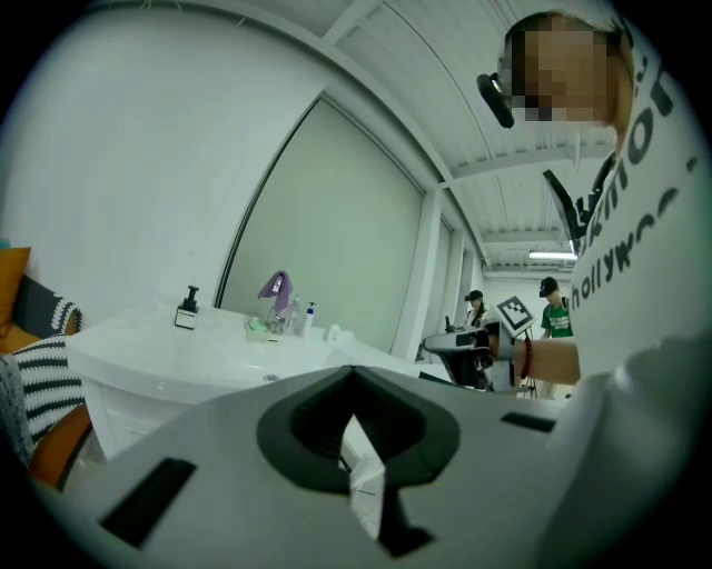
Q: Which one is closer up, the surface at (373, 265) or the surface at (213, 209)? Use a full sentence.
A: The nearer to the camera, of the surface at (373, 265) and the surface at (213, 209), is the surface at (213, 209).
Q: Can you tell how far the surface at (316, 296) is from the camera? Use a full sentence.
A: In camera coordinates, the surface at (316, 296) has a depth of 1089 millimeters.
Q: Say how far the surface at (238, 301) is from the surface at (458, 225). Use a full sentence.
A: Going straight from the surface at (238, 301) to the surface at (458, 225) covers 2659 millimeters.
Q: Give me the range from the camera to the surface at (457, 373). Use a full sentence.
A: The surface at (457, 373) lies at roughly 248 millimeters from the camera.
